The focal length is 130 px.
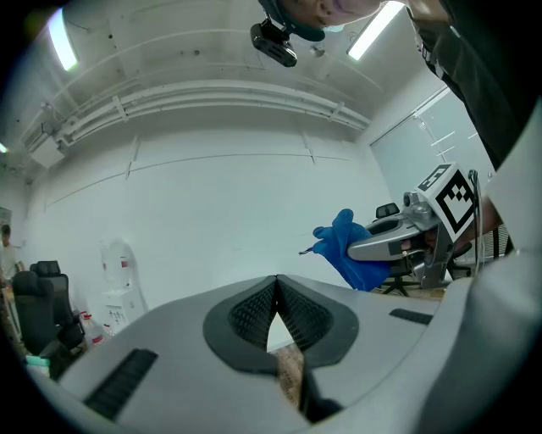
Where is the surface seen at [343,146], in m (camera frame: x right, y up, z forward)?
(1.358, 1.348, 2.095)

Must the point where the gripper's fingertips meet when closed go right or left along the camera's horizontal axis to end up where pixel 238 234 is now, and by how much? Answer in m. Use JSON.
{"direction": "left", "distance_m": 0.347}

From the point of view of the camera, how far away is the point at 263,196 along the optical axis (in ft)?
4.59

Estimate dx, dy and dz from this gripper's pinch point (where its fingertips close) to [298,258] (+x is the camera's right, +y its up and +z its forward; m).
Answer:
(0.275, -0.407, 1.240)

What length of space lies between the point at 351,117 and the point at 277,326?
331.2cm

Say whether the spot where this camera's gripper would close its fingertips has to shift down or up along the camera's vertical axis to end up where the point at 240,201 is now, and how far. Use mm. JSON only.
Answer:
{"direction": "up", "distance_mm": 210}

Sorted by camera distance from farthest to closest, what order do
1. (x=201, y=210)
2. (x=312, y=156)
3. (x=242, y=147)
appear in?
(x=312, y=156)
(x=242, y=147)
(x=201, y=210)

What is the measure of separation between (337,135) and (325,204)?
1659mm

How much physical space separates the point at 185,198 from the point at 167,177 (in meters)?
0.36

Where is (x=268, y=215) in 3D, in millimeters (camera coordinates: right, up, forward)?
(-50, 6, 1362)

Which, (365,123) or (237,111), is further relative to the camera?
(365,123)

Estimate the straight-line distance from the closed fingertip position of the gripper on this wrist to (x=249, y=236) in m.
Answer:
1.18

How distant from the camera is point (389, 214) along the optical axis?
142.1 centimetres

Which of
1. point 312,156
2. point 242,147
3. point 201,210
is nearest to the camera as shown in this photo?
point 201,210

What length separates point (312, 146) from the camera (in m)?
1.82

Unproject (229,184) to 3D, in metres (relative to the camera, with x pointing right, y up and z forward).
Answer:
(-0.471, 0.345, 1.317)

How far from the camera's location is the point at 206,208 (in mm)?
1196

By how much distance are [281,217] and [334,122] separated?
2584 millimetres

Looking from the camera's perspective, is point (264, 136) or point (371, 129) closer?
point (264, 136)

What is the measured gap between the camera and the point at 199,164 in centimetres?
126.7

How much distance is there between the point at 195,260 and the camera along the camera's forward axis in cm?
105.9

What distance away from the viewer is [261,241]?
1.28m

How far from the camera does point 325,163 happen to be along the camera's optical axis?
71.42 inches

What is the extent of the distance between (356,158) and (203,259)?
297.6 centimetres

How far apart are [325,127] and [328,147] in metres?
0.56

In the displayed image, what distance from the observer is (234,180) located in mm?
1342

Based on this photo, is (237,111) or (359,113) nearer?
(237,111)
